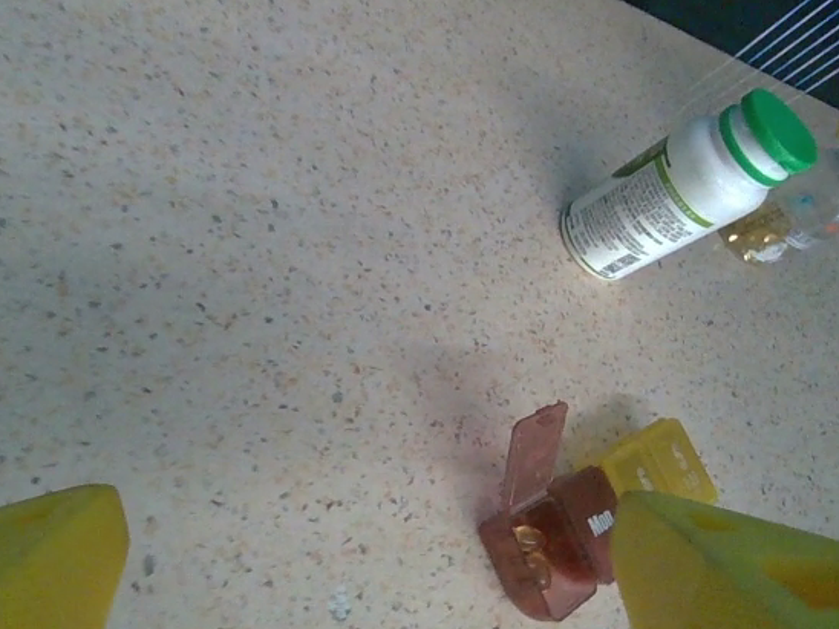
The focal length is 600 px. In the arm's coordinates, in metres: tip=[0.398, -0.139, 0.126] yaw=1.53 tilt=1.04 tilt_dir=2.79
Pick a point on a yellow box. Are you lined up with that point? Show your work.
Yellow box: pixel (660, 464)
Where the gripper would land if it went straight down: (197, 567)
Error right in the picture ≈ 0.186 m
Error up in the picture ≈ 0.047 m
Picture right, in the arm's axes = (cos(yaw), sin(yaw)) = (cos(1.53), sin(1.53)) = (0.041, 0.999)
Picture up, in the arm's axes = (-sin(yaw), cos(yaw)) = (-0.999, 0.041)
Move = error right × picture right + error up × picture up = 0.186 × (0.041, 0.999) + 0.047 × (-0.999, 0.041) = (-0.039, 0.188) m
New position = tip + move = (0.398, -0.139) + (-0.039, 0.188) = (0.359, 0.049) m
Distance to move = √((-0.039)² + 0.188²) = 0.192 m
Lined up (within 0.02 m)? 0.192 ≥ 0.02, so no
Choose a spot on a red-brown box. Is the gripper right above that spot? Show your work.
Red-brown box: pixel (565, 550)
Where the gripper would land if it went straight down: (197, 567)
Error right in the picture ≈ 0.130 m
Error up in the picture ≈ 0.009 m
Picture right, in the arm's axes = (cos(yaw), sin(yaw)) = (cos(1.53), sin(1.53)) = (0.041, 0.999)
Picture up, in the arm's axes = (-sin(yaw), cos(yaw)) = (-0.999, 0.041)
Move = error right × picture right + error up × picture up = 0.130 × (0.041, 0.999) + 0.009 × (-0.999, 0.041) = (-0.004, 0.130) m
New position = tip + move = (0.398, -0.139) + (-0.004, 0.130) = (0.394, -0.009) m
Distance to move = √((-0.004)² + 0.130²) = 0.130 m
Lined up (within 0.02 m)? 0.130 ≥ 0.02, so no
